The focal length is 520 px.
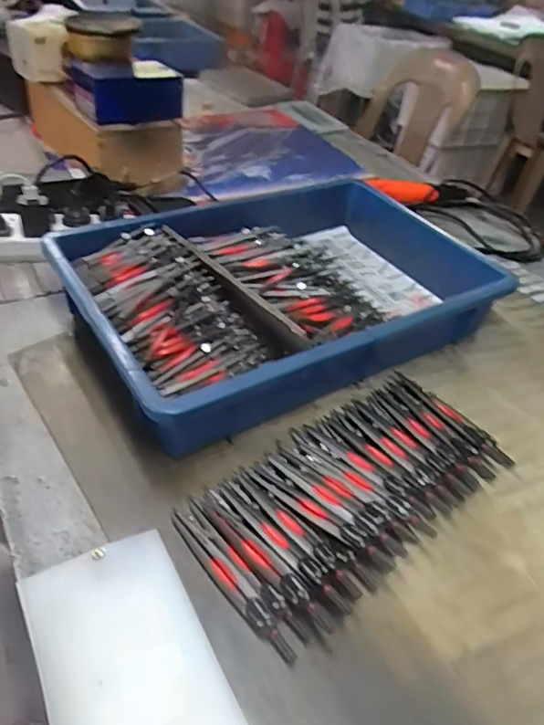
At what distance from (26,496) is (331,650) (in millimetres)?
245

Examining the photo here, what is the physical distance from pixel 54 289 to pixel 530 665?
1.817 feet

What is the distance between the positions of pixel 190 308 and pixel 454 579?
12.52 inches

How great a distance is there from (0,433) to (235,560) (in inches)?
9.14

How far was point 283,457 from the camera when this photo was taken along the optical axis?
433 millimetres

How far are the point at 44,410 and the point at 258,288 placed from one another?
0.769ft

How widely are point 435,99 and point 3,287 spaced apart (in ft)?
3.876

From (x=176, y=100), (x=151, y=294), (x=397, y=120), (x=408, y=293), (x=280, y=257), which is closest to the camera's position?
(x=151, y=294)

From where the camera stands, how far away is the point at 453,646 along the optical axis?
0.343 meters

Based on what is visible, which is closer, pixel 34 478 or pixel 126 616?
pixel 126 616

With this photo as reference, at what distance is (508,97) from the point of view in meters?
2.018

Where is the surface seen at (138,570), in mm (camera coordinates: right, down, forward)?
(-89, 138, 346)

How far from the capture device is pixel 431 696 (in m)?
0.318

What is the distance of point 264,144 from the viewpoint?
99.5 cm

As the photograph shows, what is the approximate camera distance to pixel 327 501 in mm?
395

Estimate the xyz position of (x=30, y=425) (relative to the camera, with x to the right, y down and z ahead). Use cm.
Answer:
(-20.6, 5.4, 44.4)

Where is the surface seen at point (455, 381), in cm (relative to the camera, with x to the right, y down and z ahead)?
(19.4, 2.0, 54.9)

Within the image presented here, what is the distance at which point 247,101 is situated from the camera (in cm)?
117.1

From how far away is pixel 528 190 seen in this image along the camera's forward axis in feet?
6.743

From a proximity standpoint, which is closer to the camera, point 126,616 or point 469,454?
point 126,616

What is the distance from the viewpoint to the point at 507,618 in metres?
0.361

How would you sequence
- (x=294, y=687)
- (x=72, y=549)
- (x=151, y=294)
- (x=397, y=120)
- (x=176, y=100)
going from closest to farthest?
(x=294, y=687)
(x=72, y=549)
(x=151, y=294)
(x=176, y=100)
(x=397, y=120)

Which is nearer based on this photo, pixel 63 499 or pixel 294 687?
pixel 294 687
